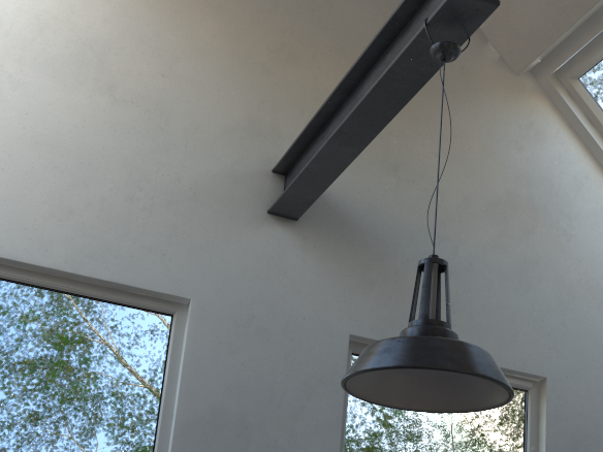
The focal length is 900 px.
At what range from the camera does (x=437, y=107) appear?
4407 mm

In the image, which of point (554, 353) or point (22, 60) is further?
point (554, 353)

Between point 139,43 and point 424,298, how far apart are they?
84.4 inches

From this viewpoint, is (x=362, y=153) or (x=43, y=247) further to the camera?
(x=362, y=153)

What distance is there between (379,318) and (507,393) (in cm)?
165

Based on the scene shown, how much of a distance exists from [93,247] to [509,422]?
6.49ft

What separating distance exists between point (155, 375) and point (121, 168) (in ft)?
2.78

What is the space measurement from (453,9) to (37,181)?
1786 millimetres

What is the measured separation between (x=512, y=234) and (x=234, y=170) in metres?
1.36

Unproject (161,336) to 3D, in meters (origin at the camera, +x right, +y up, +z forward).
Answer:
(-0.57, -0.44, 3.60)

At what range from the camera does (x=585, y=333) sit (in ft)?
13.9

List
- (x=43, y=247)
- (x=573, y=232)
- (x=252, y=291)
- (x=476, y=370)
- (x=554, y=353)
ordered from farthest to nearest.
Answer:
(x=573, y=232) → (x=554, y=353) → (x=252, y=291) → (x=43, y=247) → (x=476, y=370)

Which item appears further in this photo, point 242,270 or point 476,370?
point 242,270

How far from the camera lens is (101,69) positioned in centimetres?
384

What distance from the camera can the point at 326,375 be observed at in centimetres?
370

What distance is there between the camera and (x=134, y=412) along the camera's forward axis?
11.3 ft

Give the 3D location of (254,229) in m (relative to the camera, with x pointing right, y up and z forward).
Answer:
(-0.19, -0.02, 3.83)

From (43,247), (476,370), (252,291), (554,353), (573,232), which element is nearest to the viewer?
(476,370)

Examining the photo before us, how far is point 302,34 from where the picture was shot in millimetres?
4278

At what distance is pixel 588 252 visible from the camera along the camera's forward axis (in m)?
4.43

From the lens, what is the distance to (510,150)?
4.48 metres

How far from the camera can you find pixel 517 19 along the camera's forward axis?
4.49 m

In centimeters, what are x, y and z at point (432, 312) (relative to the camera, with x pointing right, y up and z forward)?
(33, -22, 232)
